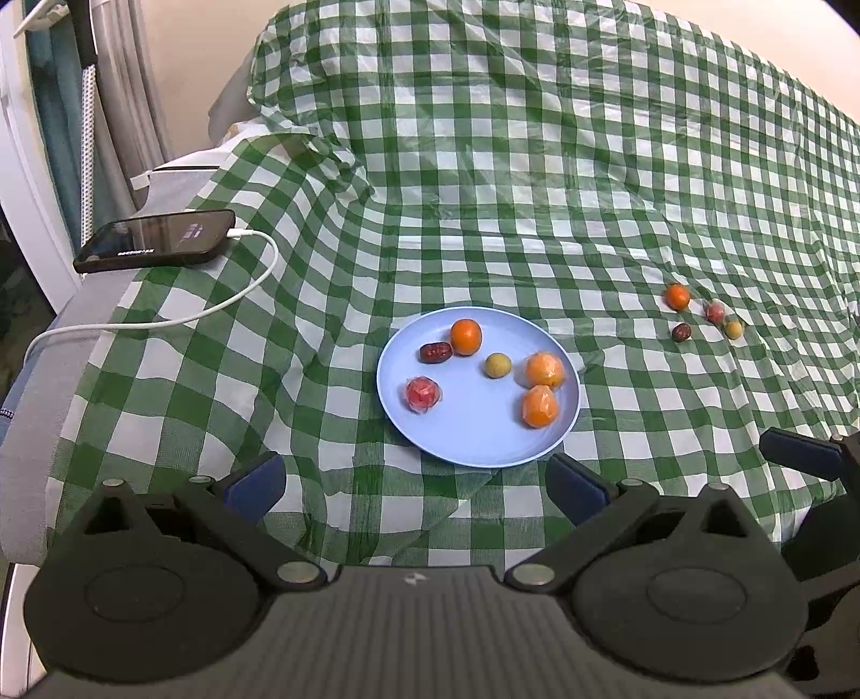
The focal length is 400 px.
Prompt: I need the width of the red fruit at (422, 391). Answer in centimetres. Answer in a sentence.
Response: The real width of the red fruit at (422, 391) is roughly 3.2 cm.

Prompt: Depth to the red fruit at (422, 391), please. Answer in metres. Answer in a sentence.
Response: From where the picture was taken, the red fruit at (422, 391) is about 0.356 m away.

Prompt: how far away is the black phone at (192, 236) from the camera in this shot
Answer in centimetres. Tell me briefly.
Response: The black phone at (192, 236) sits 29.1 cm from the camera.

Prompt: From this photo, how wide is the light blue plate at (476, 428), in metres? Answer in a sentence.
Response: The real-world width of the light blue plate at (476, 428) is close to 0.196 m.

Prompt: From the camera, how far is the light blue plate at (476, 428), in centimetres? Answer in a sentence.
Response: The range from the camera to the light blue plate at (476, 428) is 36.2 cm.

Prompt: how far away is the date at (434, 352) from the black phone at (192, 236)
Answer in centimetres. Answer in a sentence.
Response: Measured in 3D, the distance from the black phone at (192, 236) to the date at (434, 352) is 25.7 cm.

